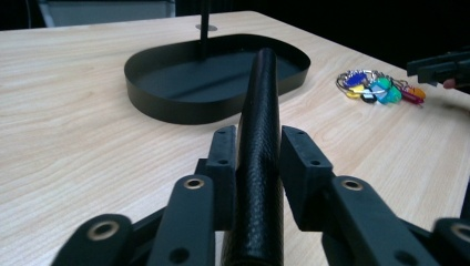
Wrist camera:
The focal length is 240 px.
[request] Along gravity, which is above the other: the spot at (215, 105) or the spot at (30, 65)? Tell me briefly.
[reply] It's the spot at (215, 105).
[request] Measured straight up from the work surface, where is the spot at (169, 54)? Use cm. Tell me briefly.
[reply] It's 1.9cm up.
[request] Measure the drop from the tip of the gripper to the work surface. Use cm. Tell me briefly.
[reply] I'd estimate 9.2cm.
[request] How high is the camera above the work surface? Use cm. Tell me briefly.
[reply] It's 16.7cm up.
